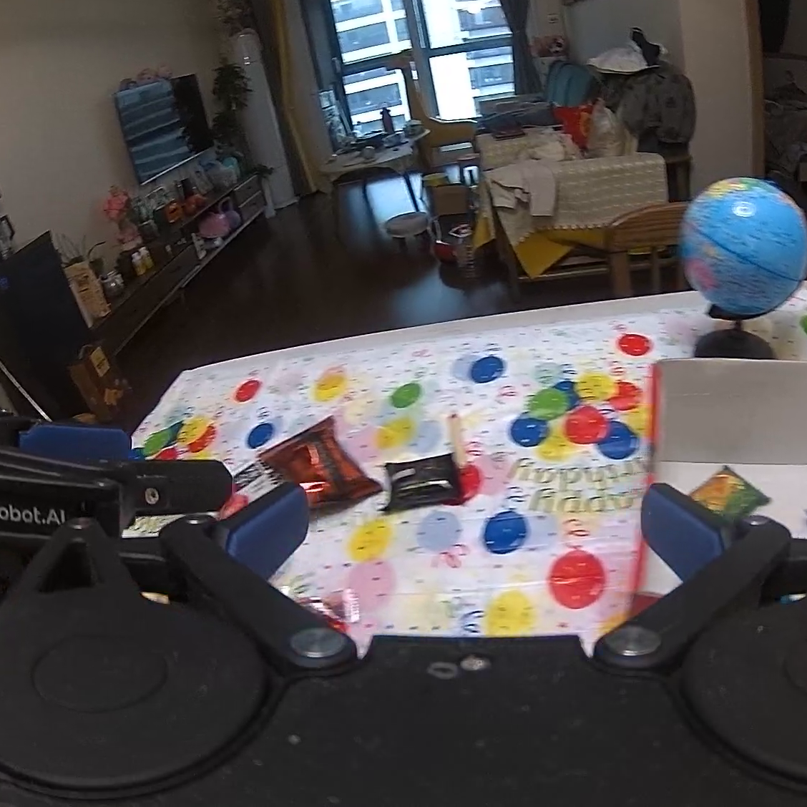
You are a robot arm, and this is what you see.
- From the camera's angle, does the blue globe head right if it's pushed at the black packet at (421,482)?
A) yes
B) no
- B
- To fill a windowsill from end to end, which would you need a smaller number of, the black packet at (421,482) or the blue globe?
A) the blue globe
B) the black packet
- A
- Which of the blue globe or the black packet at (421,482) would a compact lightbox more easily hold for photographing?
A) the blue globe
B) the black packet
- B
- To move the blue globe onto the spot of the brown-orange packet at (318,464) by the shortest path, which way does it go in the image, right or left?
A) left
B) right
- A
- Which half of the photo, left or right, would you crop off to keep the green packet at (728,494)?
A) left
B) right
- A
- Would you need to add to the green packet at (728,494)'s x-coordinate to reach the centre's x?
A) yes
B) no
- B
